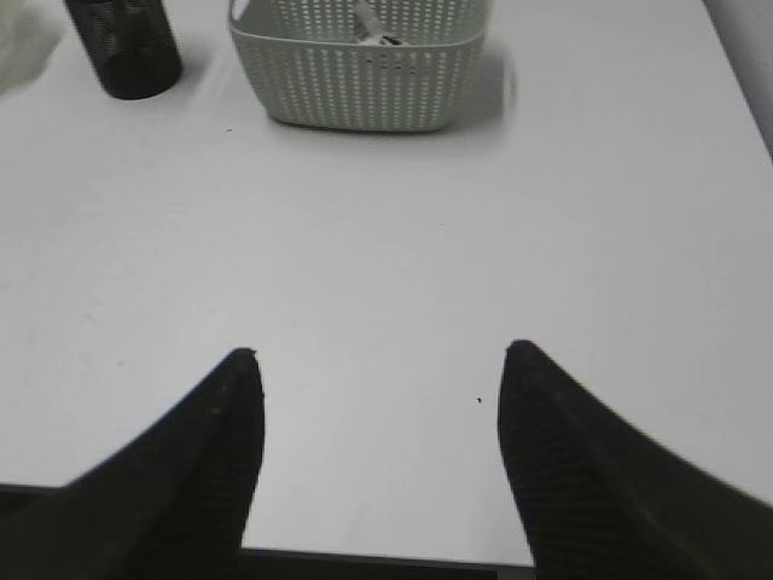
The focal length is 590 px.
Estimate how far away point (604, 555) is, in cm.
7.3
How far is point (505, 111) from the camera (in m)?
0.518
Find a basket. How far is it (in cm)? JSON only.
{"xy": [312, 77], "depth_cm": 46.1}
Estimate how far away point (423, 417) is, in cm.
34.9
